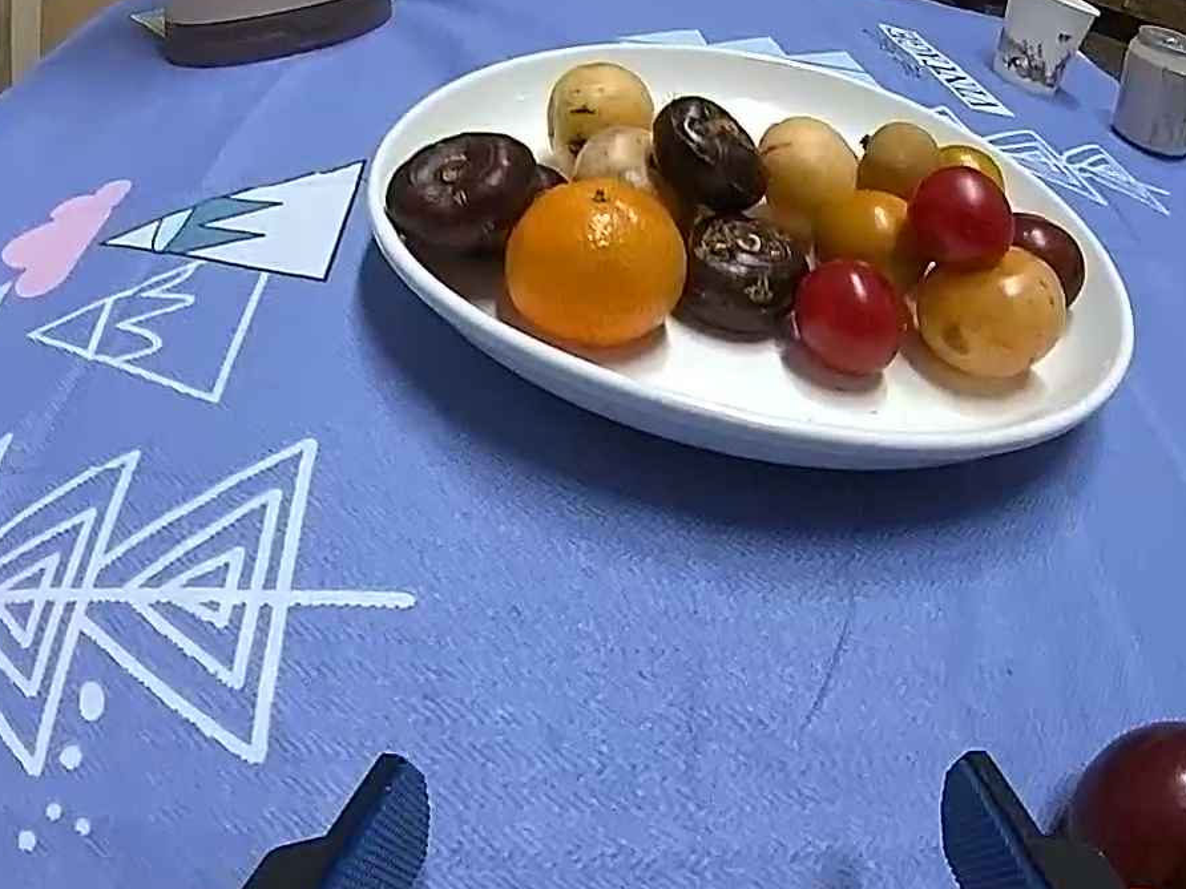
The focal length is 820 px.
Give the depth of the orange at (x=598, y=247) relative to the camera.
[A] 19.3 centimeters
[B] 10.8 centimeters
A
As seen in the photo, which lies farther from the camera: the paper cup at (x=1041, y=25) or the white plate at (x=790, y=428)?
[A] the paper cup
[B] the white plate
A
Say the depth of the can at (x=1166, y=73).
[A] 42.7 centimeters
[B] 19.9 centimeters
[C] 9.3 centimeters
A
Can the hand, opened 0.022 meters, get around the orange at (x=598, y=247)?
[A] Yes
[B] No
B
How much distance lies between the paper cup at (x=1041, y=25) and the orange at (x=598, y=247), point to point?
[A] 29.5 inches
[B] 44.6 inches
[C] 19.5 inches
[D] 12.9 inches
C
